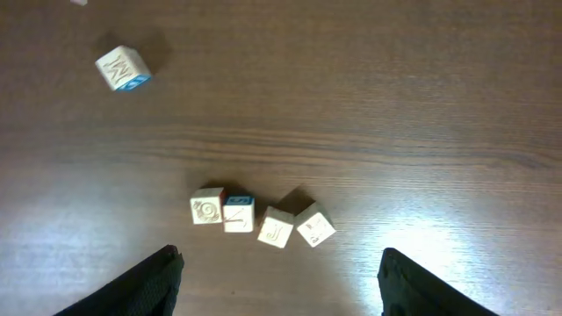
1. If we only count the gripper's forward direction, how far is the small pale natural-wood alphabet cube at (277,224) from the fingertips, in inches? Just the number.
6.7
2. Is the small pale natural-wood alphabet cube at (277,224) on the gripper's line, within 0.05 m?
no
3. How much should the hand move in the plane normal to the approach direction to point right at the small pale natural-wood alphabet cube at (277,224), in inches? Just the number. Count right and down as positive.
-0.1, 4.6
